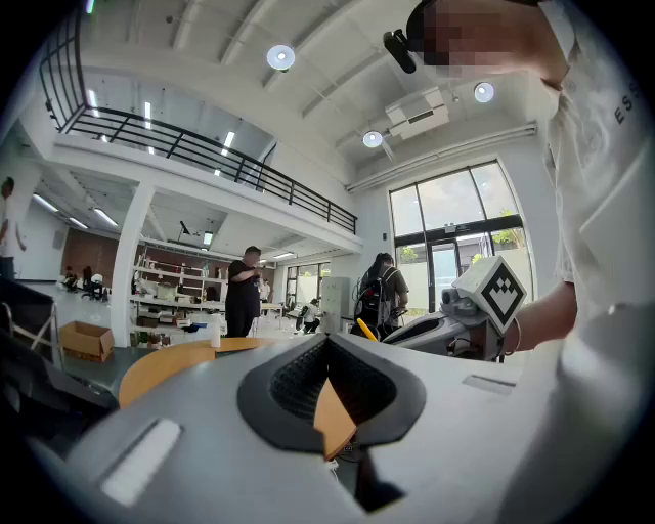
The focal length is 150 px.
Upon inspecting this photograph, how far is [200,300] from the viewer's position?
2032mm

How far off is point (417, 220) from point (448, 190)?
1.276 metres

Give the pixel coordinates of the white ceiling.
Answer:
(204,31)

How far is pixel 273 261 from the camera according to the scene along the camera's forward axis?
637.0 cm

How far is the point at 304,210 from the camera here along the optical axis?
12.239ft

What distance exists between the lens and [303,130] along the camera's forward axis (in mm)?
3689

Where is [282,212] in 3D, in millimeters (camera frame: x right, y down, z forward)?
(-887, -953, 2930)

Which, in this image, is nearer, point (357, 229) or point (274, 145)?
point (274, 145)

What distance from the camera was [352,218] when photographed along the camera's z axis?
5182mm

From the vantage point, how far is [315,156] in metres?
4.074

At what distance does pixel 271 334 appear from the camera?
385.6 cm

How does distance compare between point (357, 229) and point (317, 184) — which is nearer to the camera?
point (317, 184)

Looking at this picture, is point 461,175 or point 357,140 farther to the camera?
point 357,140

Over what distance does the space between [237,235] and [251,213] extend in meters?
1.955

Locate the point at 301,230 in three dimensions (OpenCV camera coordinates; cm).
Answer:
(-56.7, -63.7, 326.9)

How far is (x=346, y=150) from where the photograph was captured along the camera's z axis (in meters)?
4.522

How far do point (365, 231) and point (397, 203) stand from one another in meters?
1.406
